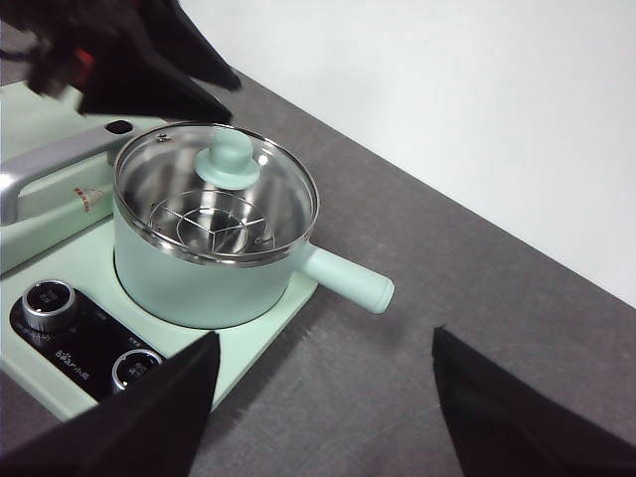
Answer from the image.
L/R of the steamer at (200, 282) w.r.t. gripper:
Left
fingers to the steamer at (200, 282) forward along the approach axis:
181 mm
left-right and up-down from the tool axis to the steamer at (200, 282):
Left: 90 mm, down: 73 mm
